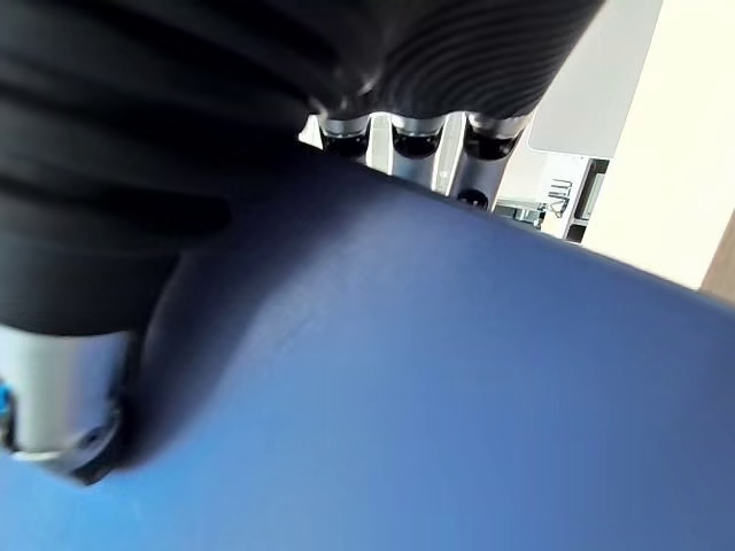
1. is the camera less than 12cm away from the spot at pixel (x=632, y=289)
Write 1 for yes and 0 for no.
1
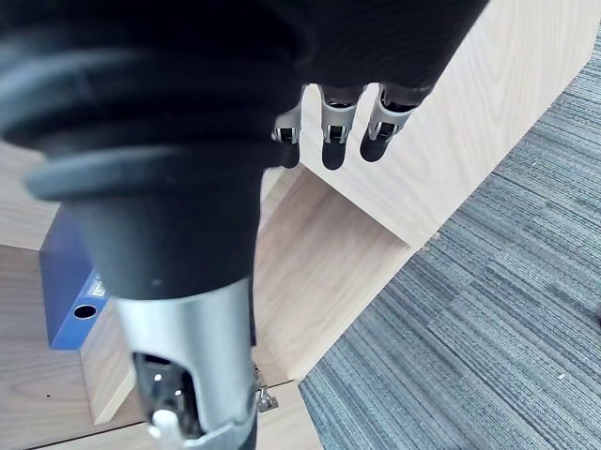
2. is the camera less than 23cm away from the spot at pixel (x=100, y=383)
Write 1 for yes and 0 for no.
0
